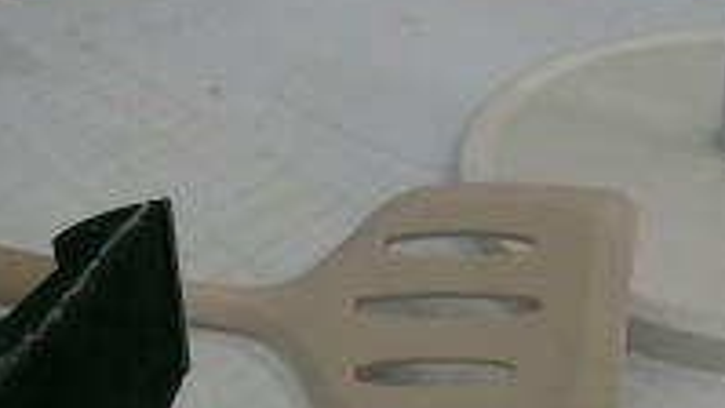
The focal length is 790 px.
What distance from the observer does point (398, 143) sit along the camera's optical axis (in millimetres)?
336

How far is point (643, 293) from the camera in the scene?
0.221 metres

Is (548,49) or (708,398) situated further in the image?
(548,49)

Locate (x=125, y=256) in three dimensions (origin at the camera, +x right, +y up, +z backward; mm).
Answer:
(-24, -5, -83)

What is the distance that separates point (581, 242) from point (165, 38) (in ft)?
1.182

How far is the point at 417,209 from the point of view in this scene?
0.744 feet

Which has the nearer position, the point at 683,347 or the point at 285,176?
the point at 683,347

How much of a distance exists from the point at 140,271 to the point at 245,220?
0.726 feet

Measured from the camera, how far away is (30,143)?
1.283ft

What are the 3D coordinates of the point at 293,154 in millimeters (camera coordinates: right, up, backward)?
(-29, 21, -342)

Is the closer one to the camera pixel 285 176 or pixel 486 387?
pixel 486 387

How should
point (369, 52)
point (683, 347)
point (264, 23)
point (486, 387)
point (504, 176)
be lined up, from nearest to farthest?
point (486, 387) → point (683, 347) → point (504, 176) → point (369, 52) → point (264, 23)

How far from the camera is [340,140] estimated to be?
0.348 m

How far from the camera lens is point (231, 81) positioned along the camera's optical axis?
1.372 ft

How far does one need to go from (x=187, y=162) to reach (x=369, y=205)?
0.315 feet

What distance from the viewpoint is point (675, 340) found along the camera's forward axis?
211 millimetres

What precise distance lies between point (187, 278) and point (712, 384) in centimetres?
17.4

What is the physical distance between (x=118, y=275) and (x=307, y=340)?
0.150 meters

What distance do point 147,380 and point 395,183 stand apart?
0.752 feet

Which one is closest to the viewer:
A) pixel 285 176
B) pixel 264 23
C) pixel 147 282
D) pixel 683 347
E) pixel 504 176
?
pixel 147 282

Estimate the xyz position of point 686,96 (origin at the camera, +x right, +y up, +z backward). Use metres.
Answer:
(0.130, 0.043, -0.309)

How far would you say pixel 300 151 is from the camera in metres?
0.345

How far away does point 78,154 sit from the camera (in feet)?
1.226
